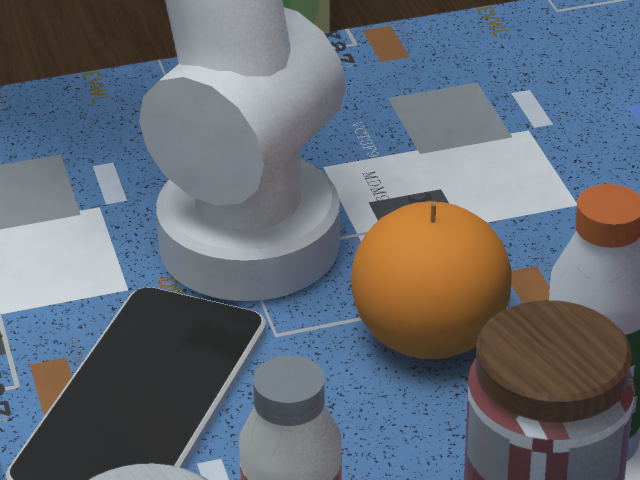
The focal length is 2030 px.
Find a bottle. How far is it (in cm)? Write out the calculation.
Location: (290, 425)
Edges: (248, 417), (332, 417)
Size in pixels = 332 - 248 = 84 px
Physical size ≈ 3.6 cm
Depth = focal length · physical size / size in pixels = 2030 · 3.6 / 84 = 87.0 cm
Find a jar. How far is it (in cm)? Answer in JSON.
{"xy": [549, 396], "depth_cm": 80.2}
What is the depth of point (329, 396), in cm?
101.2
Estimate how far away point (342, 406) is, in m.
1.006
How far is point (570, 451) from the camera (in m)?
0.815
